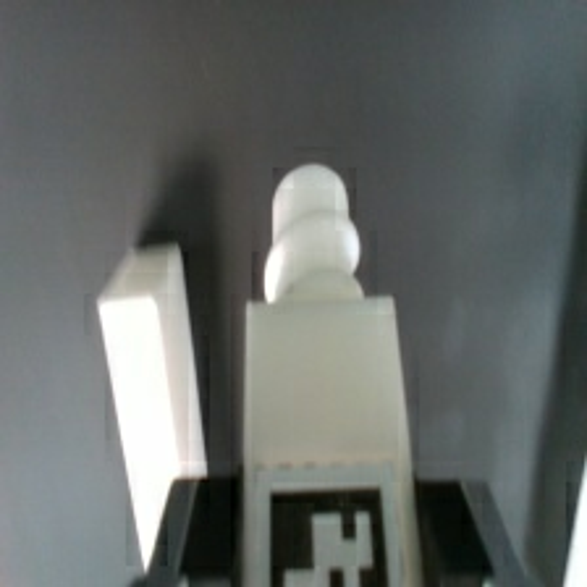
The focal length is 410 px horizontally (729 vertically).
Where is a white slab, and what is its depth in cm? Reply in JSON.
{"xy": [150, 368], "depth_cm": 15.3}
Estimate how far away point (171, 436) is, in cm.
16.0
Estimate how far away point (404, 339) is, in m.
0.178
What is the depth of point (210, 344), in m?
0.182
